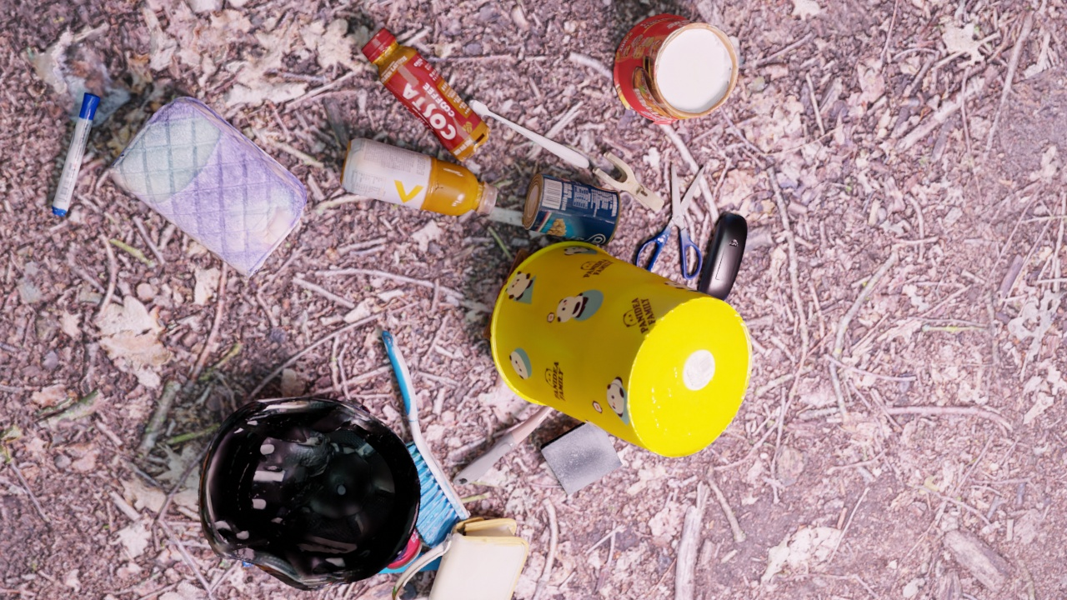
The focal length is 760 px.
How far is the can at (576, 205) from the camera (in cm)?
99.1
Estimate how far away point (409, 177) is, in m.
0.908
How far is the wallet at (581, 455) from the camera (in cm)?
112.2
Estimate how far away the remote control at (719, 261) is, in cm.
109.1
